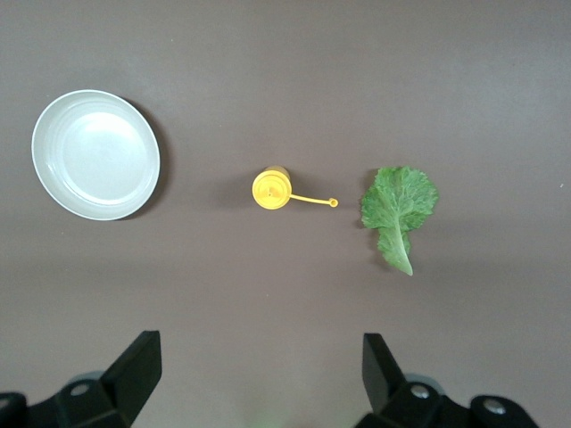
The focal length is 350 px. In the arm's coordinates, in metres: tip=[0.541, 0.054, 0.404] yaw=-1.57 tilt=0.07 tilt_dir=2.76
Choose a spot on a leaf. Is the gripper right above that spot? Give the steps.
Leaf: pixel (401, 198)
Where the gripper would land: (285, 206)
Error right in the image: about 0.183 m
Error up in the image: about 0.015 m
Image right, in the arm's axes = (cos(yaw), sin(yaw)) = (cos(-1.57), sin(-1.57)) = (0.001, -1.000)
Image up, in the arm's axes = (-sin(yaw), cos(yaw)) = (1.000, 0.001)
Move = error right * image right + error up * image up = 0.183 * (0.001, -1.000) + 0.015 * (1.000, 0.001) = (0.015, -0.183) m
Goal = tip + move = (0.541, 0.054) + (0.015, -0.183) = (0.556, -0.129) m
Distance to move = sqrt(0.015^2 + (-0.183)^2) = 0.184 m
Lined up (within 0.02 m)? 0.184 >= 0.02, so no
